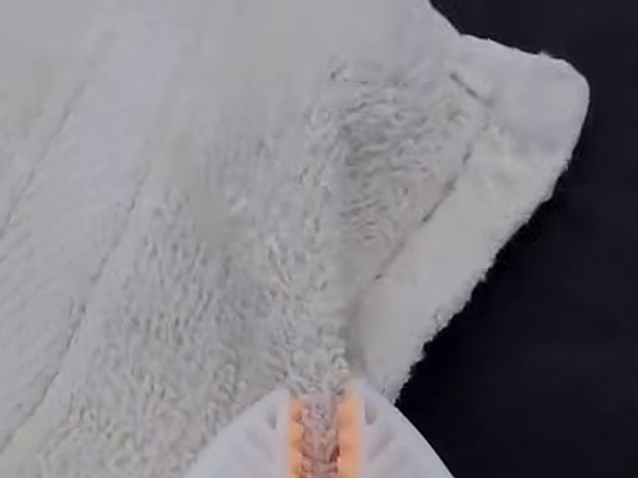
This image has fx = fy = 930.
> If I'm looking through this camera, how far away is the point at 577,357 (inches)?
Roughly 5.2 inches from the viewpoint.
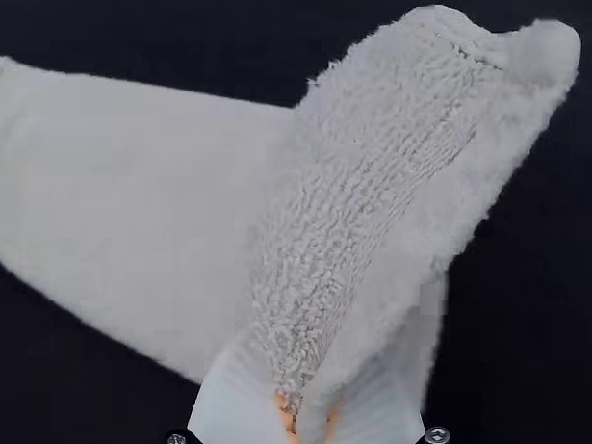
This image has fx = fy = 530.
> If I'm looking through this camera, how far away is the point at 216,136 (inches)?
Roughly 8.7 inches from the viewpoint.
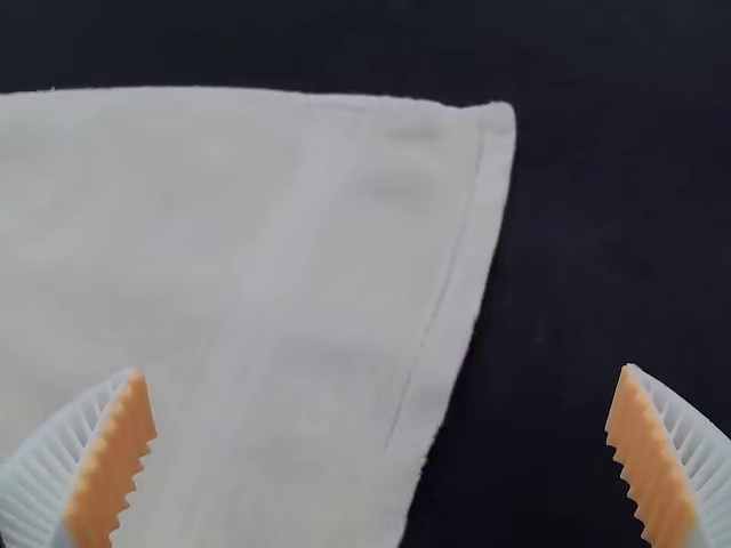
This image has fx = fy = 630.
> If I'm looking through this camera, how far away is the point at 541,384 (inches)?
Roughly 7.9 inches from the viewpoint.
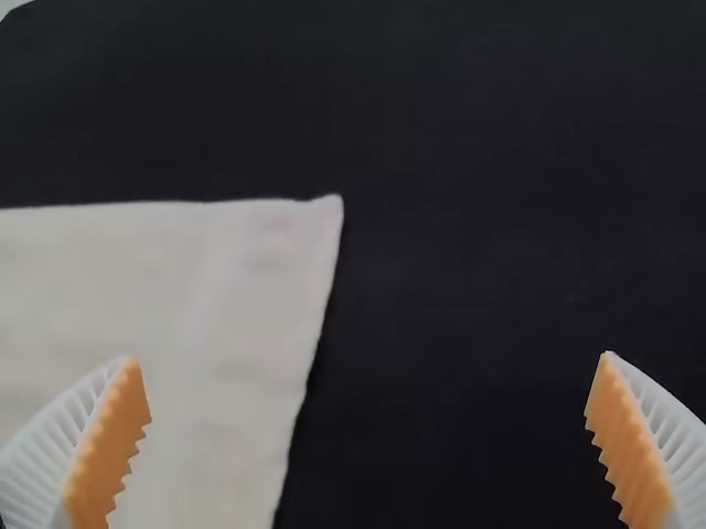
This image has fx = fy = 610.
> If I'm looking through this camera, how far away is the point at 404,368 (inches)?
Roughly 12.3 inches from the viewpoint.
